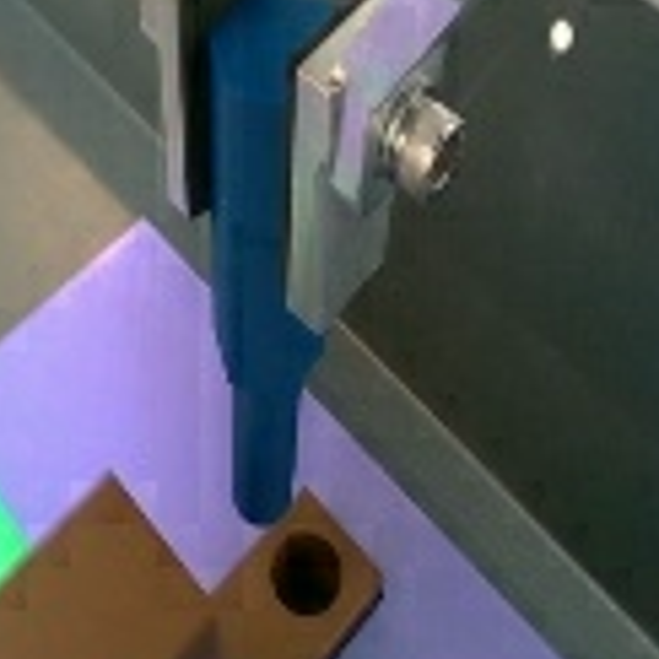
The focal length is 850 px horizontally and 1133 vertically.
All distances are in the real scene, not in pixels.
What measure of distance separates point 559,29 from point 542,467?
0.370 feet

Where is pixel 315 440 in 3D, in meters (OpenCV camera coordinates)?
(-0.005, 0.026, 0.260)

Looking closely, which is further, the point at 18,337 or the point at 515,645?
the point at 18,337

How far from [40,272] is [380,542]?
0.618ft

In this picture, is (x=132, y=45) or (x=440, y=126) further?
(x=132, y=45)

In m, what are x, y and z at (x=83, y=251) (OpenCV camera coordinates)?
(-0.108, -0.026, 0.362)

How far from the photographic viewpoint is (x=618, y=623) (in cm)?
29.9

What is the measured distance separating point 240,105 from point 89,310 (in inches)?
6.38

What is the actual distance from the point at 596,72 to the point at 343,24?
0.551 feet

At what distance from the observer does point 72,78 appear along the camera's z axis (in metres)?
0.418

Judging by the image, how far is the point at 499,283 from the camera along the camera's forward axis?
0.304 metres

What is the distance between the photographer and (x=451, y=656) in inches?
9.04

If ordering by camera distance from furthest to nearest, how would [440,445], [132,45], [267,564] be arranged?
[132,45] → [440,445] → [267,564]

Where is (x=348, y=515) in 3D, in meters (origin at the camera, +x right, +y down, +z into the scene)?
(0.005, 0.041, 0.248)

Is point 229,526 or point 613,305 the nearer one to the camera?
point 229,526

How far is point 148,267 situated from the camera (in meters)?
0.288

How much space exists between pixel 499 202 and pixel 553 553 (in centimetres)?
9.6

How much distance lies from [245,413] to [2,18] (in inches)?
12.97

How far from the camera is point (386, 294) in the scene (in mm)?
337

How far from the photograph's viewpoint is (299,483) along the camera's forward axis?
0.252 metres

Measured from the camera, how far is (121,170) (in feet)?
1.277

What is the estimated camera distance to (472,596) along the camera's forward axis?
0.239 m

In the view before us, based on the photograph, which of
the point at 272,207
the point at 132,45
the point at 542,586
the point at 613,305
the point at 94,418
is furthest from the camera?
the point at 132,45
